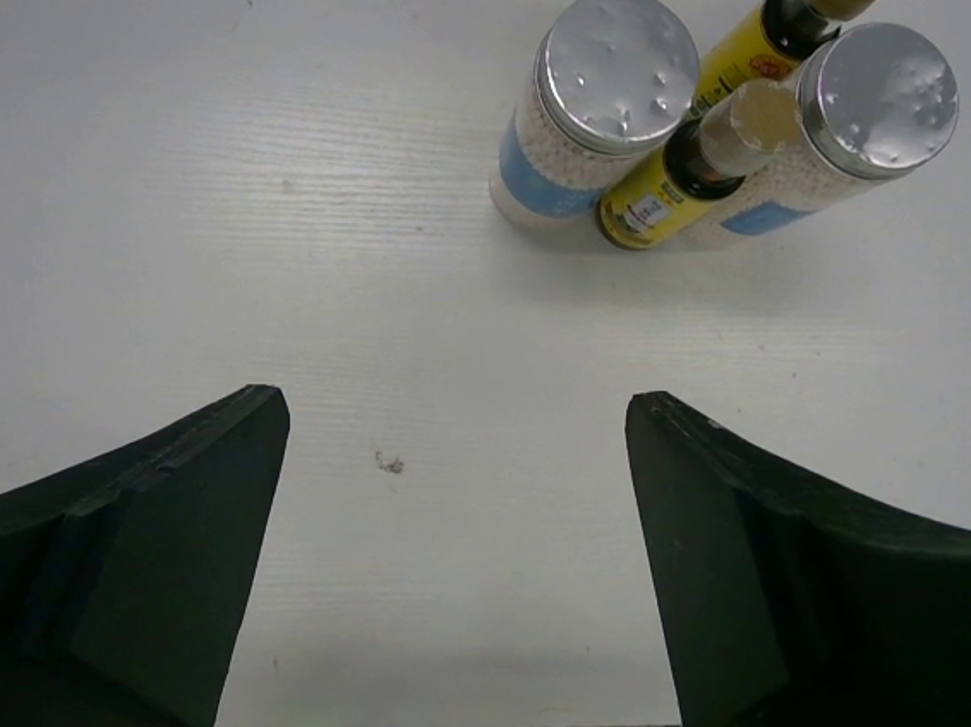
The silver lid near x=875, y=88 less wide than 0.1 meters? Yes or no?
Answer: yes
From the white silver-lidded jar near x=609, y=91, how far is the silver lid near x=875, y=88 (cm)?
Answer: A string stretched from the white silver-lidded jar near x=609, y=91 to the silver lid near x=875, y=88 would measure 10.1 centimeters.
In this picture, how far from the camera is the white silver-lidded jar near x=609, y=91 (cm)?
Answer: The z-distance from the camera to the white silver-lidded jar near x=609, y=91 is 22.8 centimeters.
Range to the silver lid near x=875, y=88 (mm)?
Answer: The estimated depth of the silver lid near x=875, y=88 from the camera is 241 millimeters.
